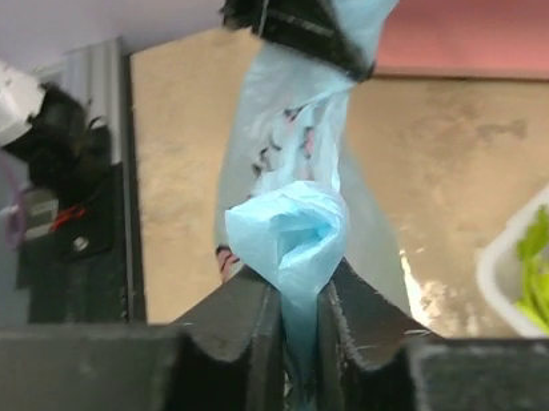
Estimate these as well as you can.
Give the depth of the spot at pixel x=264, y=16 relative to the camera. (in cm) 34.6 centimetres
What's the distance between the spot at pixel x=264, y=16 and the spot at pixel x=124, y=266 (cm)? 35.6 centimetres
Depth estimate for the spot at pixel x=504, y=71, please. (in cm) 60.5 centimetres
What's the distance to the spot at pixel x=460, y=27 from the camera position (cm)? 65.2 centimetres
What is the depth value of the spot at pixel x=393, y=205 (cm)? 57.0 centimetres
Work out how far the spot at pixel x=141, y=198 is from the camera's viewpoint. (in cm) 65.4 centimetres
